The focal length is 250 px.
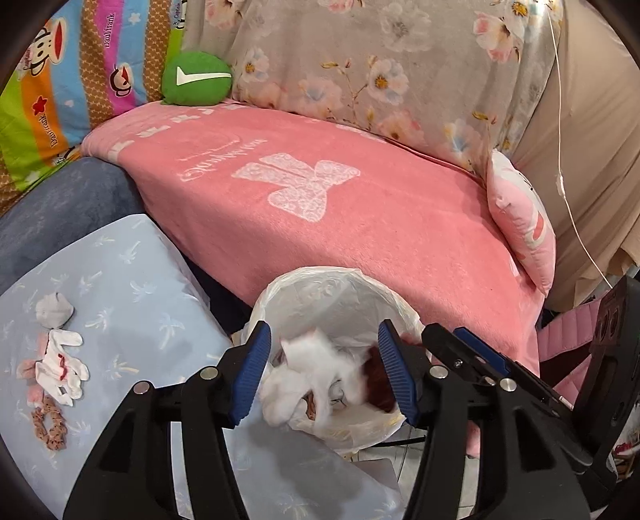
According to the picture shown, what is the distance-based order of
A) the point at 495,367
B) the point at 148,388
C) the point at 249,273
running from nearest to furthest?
1. the point at 148,388
2. the point at 495,367
3. the point at 249,273

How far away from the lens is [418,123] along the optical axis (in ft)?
2.40

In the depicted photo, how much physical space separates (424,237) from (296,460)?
0.42 meters

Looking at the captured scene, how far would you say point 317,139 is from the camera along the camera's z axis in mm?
681

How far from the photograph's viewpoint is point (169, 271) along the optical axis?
0.32 meters

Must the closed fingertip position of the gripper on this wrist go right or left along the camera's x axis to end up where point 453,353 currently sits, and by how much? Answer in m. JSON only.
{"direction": "right", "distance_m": 0.074}

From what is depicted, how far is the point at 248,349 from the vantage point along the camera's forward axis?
10.2cm

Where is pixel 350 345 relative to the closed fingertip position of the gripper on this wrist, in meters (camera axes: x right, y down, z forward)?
(0.049, 0.129, 0.333)

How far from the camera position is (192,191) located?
410mm

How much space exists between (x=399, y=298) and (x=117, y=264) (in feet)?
1.50

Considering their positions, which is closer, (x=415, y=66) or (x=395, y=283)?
(x=395, y=283)

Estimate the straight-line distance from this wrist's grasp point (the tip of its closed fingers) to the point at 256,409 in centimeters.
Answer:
17.0

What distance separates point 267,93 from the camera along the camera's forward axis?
86.2 cm

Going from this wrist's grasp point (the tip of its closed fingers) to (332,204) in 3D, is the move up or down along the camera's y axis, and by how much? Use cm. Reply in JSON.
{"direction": "up", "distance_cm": 14.2}

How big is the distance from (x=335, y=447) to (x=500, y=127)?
957 millimetres

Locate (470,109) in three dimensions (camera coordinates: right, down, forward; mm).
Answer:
(497, -523, 615)

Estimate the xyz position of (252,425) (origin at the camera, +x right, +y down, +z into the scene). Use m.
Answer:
(-0.077, 0.171, 0.209)

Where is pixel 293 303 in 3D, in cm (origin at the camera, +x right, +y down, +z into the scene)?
(-5.2, 6.6, 38.6)

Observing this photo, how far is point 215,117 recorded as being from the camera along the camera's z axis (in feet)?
2.31

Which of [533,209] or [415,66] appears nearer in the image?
[533,209]

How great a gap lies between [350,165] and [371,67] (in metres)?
0.45

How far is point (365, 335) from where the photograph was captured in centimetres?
43.1

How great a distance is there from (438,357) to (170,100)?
4.148ft

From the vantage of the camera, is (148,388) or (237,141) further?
(237,141)

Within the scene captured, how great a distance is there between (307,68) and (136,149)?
0.67m

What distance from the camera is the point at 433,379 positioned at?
0.07 m

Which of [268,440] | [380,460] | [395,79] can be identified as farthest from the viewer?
[395,79]
